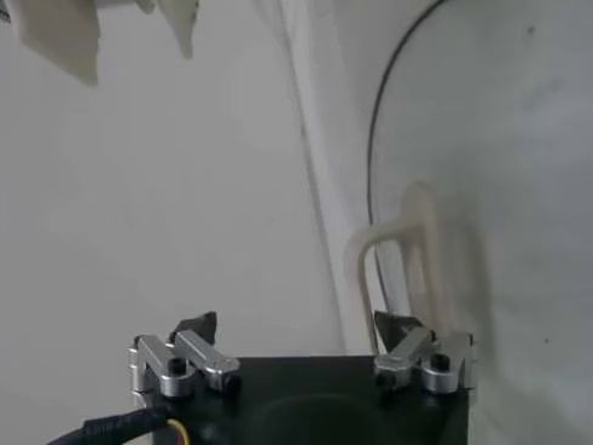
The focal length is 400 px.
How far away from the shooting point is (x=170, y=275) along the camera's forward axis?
1.785 ft

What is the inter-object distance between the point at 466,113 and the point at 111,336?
1.728 feet

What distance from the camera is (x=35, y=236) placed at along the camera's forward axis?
19.93 inches

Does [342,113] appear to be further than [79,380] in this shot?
No

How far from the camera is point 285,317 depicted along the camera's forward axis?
0.58 metres

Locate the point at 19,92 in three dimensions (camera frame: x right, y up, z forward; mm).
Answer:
(-354, 166, 485)

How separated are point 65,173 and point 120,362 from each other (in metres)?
0.27

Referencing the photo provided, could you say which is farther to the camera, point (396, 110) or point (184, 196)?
point (184, 196)

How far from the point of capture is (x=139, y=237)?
0.53m

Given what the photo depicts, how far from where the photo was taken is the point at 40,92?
49.0 cm

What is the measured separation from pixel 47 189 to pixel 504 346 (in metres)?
0.54

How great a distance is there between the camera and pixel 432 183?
246 mm

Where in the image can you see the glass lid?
(525, 157)

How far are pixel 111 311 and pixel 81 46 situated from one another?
0.42m

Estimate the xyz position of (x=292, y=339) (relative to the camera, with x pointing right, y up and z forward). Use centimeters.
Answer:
(-0.6, -17.3, 58.7)

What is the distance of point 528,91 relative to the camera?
16.2cm

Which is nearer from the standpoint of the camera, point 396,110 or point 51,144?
point 396,110

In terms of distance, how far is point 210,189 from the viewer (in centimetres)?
54.2
